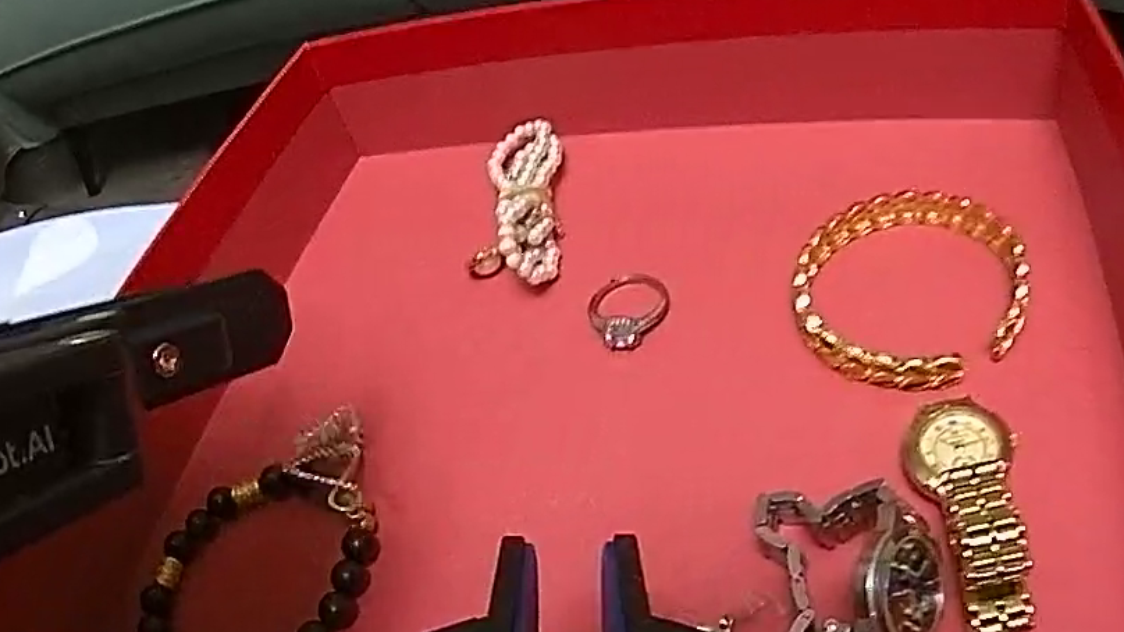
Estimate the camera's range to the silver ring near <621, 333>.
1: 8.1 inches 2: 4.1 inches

1

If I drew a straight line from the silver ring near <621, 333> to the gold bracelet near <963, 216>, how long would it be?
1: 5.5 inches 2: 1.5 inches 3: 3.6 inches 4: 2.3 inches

3

